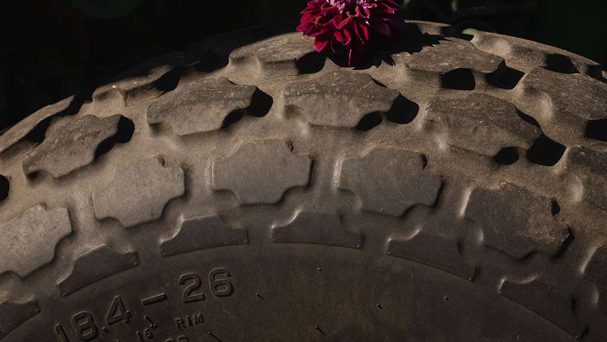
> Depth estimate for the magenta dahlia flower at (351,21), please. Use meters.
1.508 m.
